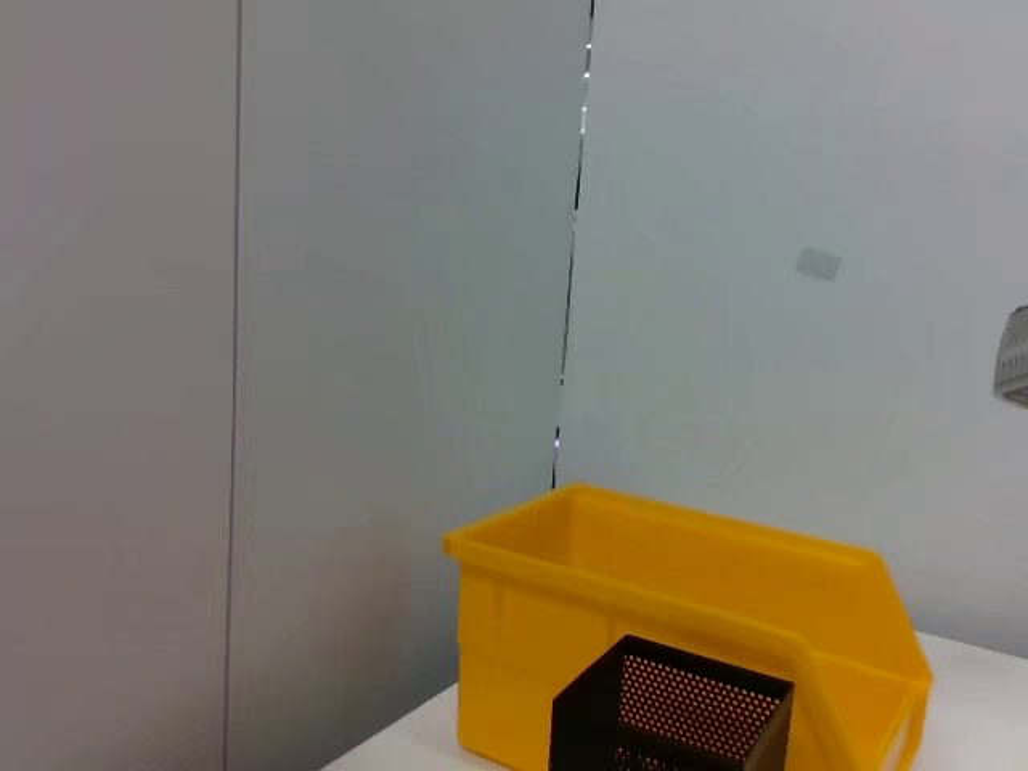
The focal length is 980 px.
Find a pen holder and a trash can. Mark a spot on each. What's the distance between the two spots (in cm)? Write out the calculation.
Pen holder: pixel (665, 715), depth: about 40.6 cm
Trash can: pixel (675, 625), depth: about 42.7 cm
Offset across the image: about 3.3 cm
Depth offset = 42.7 - 40.6 = 2.1 cm
Distance = sqrt(offset across the image^2 + depth offset^2) = sqrt(3.3^2 + 2.1^2) = 3.9 cm
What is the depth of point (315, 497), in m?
0.549
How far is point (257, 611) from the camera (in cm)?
52.0
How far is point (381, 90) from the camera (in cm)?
55.3
